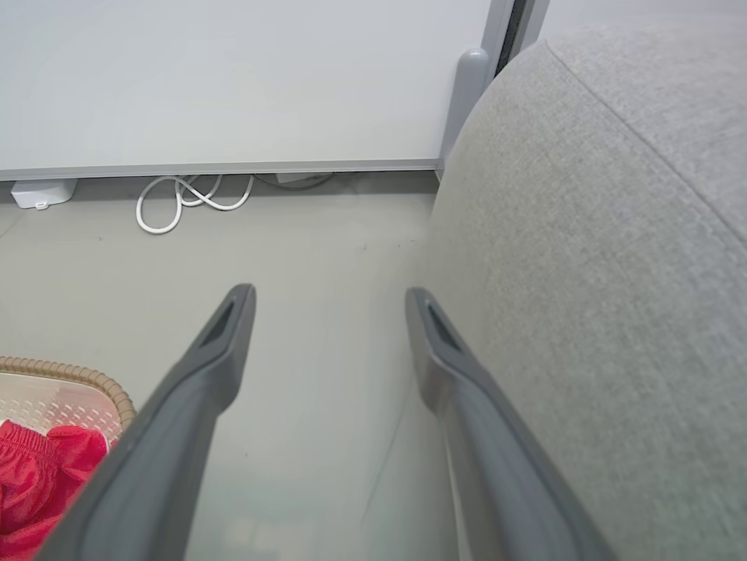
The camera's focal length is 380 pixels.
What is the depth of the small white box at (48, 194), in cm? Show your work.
Real size: about 9.9 cm
Opposite edges: (13, 196), (73, 193)
Size in pixels = sqrt((73 - 13)^2 + (196 - 193)^2) = 60 px
Depth = focal length * real size / size in pixels = 380 * 9.9 / 60 = 62.7 cm
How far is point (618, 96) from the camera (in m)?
0.169
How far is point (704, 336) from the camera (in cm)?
10.1
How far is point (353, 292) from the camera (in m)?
0.537
